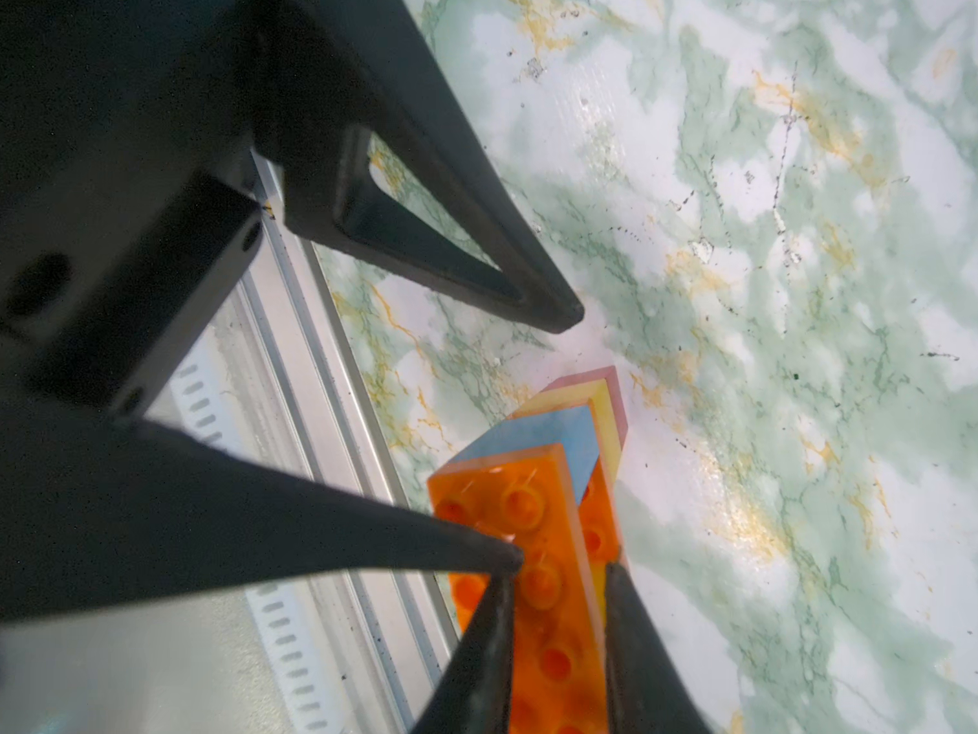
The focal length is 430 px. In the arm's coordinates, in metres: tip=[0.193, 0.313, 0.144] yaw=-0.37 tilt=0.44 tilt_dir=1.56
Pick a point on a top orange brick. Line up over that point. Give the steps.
Top orange brick: at (519, 496)
Spot straight below the gripper: (569, 595)
Error right in the image ≈ -0.011 m
Error up in the image ≈ 0.019 m
Image right, in the arm's axes = (cos(yaw), sin(yaw)) = (cos(-0.37), sin(-0.37)) = (0.932, -0.362)
Image up, in the arm's axes = (-sin(yaw), cos(yaw)) = (0.362, 0.932)
Move = error right · image right + error up · image up = -0.011 · (0.932, -0.362) + 0.019 · (0.362, 0.932) = (-0.003, 0.022) m
Goal = tip + move = (0.193, 0.313) + (-0.003, 0.022) = (0.190, 0.335) m
Distance to move = √((-0.003)² + 0.022²) = 0.022 m
Already lined up (within 0.02 m)? 0.022 ≥ 0.02, so no
